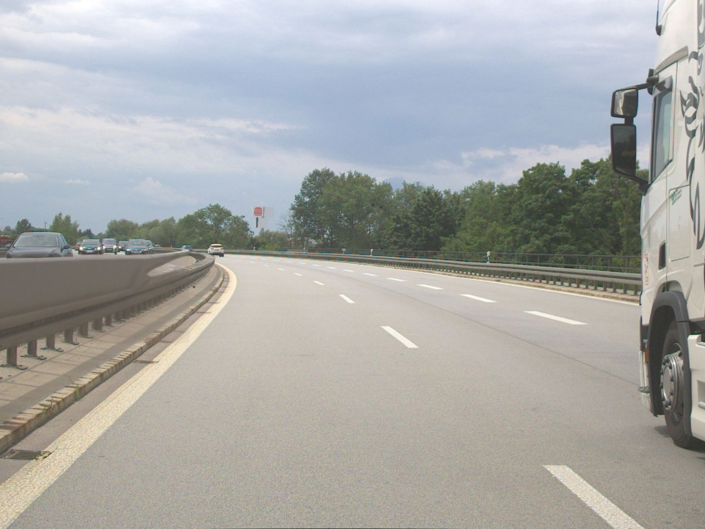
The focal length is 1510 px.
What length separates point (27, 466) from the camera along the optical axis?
10290 mm

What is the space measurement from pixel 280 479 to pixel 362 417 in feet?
11.6

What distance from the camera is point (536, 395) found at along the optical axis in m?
15.2

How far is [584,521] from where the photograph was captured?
332 inches

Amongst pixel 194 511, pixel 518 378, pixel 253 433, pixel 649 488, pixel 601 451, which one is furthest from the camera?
pixel 518 378

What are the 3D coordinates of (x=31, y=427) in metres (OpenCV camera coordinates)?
(-2.47, 1.25, 11.56)

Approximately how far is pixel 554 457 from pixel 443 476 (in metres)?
1.23

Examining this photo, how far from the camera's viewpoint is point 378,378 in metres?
17.0

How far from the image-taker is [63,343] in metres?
18.4

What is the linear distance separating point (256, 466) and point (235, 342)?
1295cm

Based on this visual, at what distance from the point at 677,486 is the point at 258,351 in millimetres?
11937

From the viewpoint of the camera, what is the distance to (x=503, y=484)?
962 centimetres

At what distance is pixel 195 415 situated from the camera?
1326 cm

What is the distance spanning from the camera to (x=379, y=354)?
68.3ft

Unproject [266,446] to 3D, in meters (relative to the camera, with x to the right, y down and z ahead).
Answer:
(-0.64, 1.35, 11.30)

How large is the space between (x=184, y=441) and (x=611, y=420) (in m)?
3.84

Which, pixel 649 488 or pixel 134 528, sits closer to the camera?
pixel 134 528

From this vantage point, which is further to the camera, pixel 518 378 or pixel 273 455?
pixel 518 378

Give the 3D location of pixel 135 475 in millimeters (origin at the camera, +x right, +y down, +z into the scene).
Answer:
(-1434, 1389, 9970)

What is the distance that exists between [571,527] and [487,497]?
968 millimetres

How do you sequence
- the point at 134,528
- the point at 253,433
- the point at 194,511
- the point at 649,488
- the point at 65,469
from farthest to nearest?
the point at 253,433
the point at 65,469
the point at 649,488
the point at 194,511
the point at 134,528

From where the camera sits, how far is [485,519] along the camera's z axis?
8.45 metres
